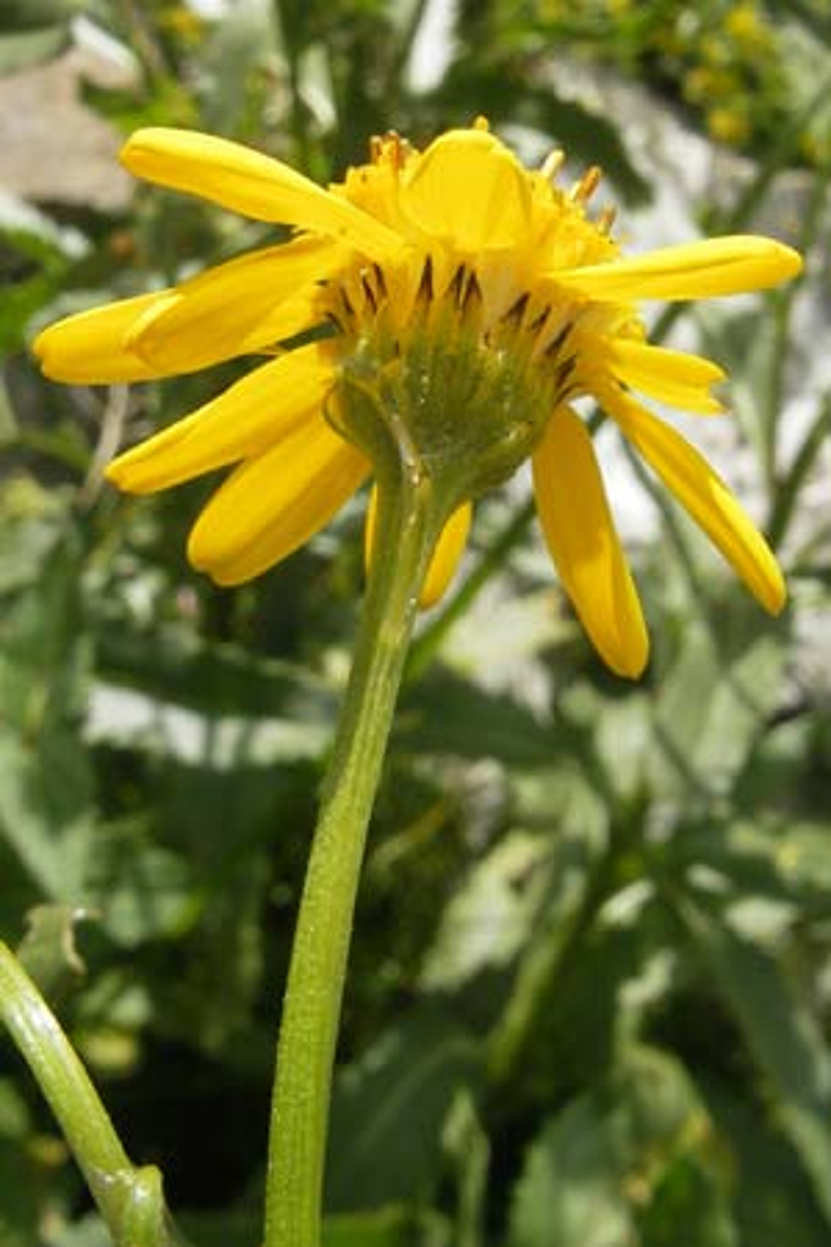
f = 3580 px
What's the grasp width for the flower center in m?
0.015 meters
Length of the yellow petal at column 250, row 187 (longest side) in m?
0.016 meters
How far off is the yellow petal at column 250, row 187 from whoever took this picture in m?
0.203 meters
